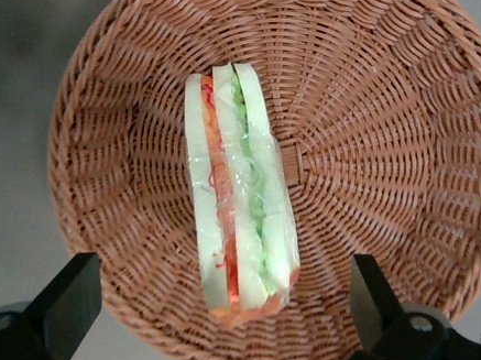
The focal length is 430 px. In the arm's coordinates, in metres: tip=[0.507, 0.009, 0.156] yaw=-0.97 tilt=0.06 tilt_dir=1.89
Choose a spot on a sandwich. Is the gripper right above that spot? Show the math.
Sandwich: at (238, 188)
Where the gripper would land: (242, 210)
Offset right in the image ≈ -0.002 m
Offset up in the image ≈ 0.008 m
Image right, in the arm's axes = (cos(yaw), sin(yaw)) = (cos(-0.97), sin(-0.97)) = (0.565, -0.825)
Image up, in the arm's axes = (-sin(yaw), cos(yaw)) = (0.825, 0.565)
Move = offset right × image right + offset up × image up = -0.002 × (0.565, -0.825) + 0.008 × (0.825, 0.565) = (0.005, 0.006) m
Goal = tip + move = (0.507, 0.009) + (0.005, 0.006) = (0.512, 0.015) m
Distance to move = √(0.005² + 0.006²) = 0.008 m
Lined up (within 0.02 m)? 0.008 < 0.02, so yes
